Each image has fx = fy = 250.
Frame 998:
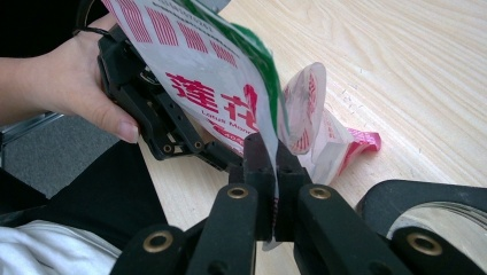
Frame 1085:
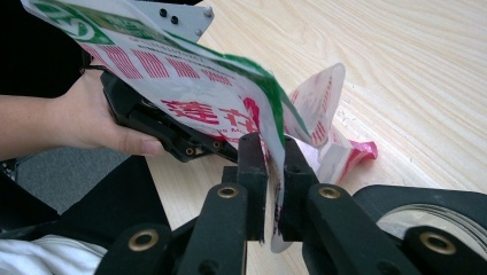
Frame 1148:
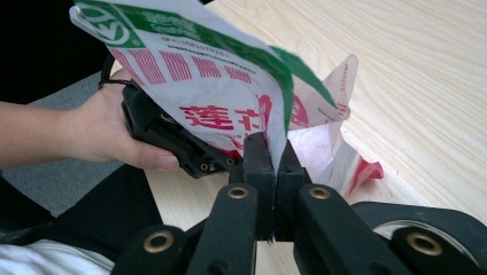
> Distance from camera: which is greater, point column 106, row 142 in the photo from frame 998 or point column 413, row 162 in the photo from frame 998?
point column 106, row 142 in the photo from frame 998
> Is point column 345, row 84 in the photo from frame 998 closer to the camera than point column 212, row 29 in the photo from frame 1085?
yes
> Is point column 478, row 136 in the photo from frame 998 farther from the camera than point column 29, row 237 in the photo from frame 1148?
no
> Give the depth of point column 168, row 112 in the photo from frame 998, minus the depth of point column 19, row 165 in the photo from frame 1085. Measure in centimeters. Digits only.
-102.0
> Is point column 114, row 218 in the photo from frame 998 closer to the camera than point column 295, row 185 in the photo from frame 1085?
no
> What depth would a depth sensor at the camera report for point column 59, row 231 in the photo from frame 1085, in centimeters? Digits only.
30.7
